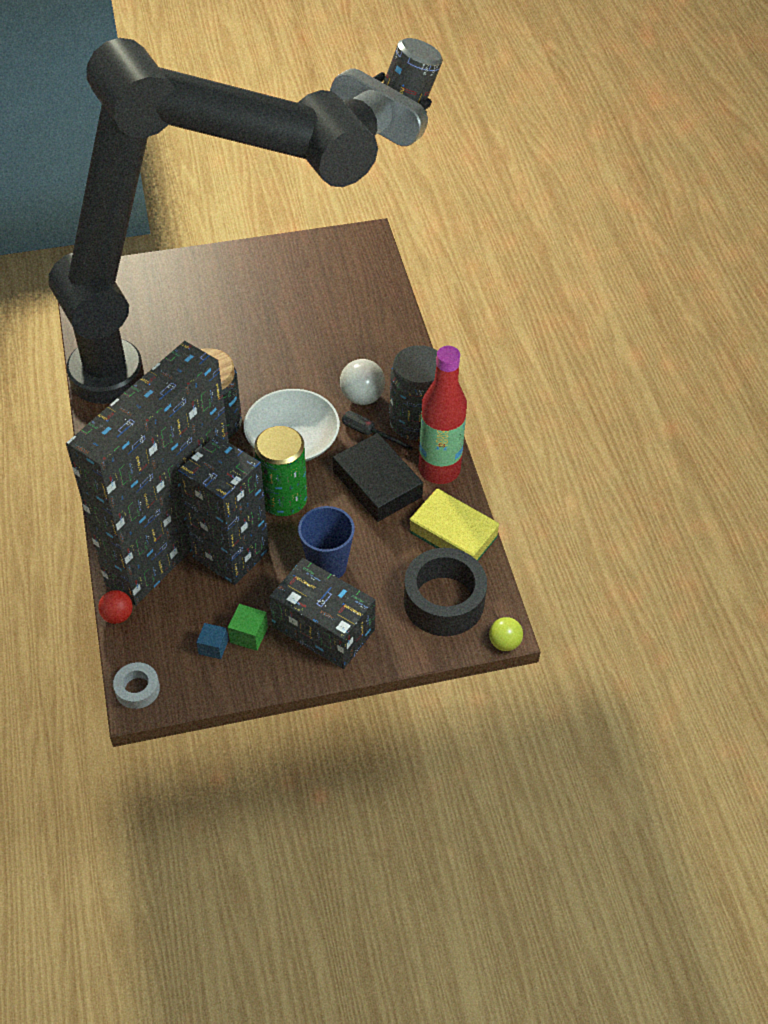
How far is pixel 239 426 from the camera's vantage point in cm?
187.0

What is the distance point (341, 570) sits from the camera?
171.0 centimetres

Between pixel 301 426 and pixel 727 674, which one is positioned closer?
pixel 301 426

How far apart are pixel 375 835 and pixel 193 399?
0.927 m

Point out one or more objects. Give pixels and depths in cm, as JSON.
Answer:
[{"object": "box", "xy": [377, 477], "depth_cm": 178.5}, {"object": "bottle", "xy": [443, 421], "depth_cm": 171.7}]

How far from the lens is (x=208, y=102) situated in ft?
5.186

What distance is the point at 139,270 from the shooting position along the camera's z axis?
207.5cm

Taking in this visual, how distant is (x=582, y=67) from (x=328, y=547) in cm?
219.9

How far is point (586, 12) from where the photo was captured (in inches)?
142.37

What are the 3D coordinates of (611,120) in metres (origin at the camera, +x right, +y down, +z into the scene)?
(0.583, -1.003, 3.325)

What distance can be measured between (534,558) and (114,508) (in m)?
1.148

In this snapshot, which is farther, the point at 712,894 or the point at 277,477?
the point at 712,894

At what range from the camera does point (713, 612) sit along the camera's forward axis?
243.3 centimetres

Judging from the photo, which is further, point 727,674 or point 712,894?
point 727,674

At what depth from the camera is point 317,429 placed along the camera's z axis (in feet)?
6.148

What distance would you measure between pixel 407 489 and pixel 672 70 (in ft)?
7.110

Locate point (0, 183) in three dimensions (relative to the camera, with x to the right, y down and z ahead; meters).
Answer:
(-0.836, -0.716, 2.830)

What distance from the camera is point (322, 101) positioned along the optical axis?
1619 mm
